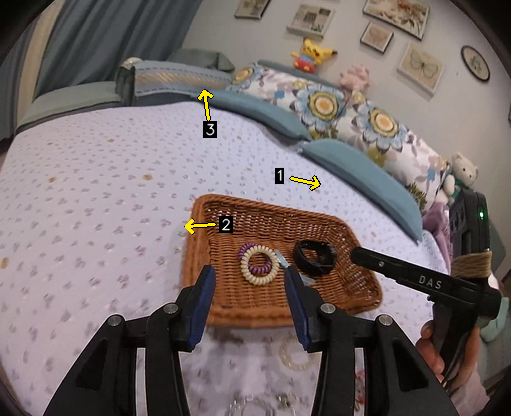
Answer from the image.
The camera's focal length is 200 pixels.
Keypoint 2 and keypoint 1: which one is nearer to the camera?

keypoint 2

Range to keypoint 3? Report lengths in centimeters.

91.3 centimetres

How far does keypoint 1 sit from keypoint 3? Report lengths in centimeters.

81.7 centimetres

